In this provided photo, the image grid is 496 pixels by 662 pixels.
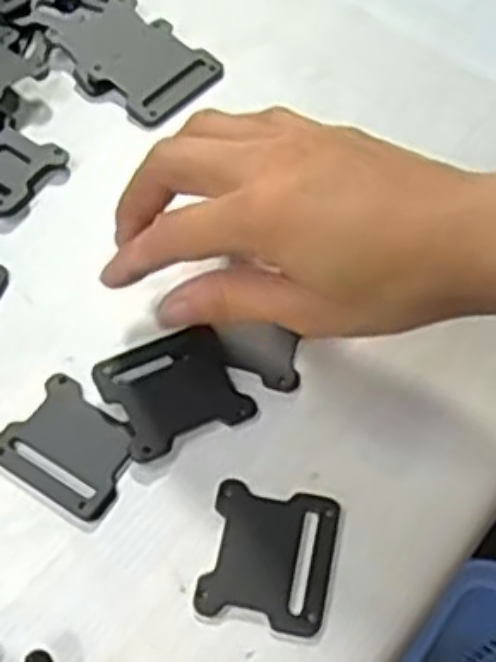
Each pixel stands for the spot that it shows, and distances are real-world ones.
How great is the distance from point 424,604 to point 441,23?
11.40 inches

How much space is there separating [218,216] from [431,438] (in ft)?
0.383

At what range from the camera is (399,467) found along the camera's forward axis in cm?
35.5

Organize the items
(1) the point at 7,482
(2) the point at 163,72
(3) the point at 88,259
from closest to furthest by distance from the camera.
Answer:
1. (1) the point at 7,482
2. (3) the point at 88,259
3. (2) the point at 163,72

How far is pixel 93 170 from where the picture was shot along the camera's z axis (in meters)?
0.438

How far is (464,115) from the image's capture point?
18.24 inches

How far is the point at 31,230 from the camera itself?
0.418 metres

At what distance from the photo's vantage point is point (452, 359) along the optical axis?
377 mm

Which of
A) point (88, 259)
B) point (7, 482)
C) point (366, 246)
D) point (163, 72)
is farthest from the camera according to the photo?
point (163, 72)

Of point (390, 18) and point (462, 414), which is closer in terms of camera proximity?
point (462, 414)

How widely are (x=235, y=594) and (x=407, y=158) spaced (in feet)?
0.513

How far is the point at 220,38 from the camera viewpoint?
47.6 centimetres

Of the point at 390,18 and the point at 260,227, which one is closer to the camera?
the point at 260,227

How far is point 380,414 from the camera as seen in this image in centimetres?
37.0

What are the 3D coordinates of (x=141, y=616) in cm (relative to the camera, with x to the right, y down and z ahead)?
(-3.6, 9.7, 32.5)

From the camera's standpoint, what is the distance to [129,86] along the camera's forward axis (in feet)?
1.505

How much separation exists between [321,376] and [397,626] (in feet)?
0.326

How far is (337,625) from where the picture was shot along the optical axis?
32.5 centimetres

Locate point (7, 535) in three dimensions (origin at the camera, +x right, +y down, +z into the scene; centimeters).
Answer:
(-8.6, 7.3, 34.0)

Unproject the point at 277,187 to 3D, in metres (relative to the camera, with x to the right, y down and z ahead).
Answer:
(0.009, -0.045, 0.314)

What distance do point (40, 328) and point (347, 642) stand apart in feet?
0.563

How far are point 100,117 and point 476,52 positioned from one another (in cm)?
18.0

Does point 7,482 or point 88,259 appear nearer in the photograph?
point 7,482
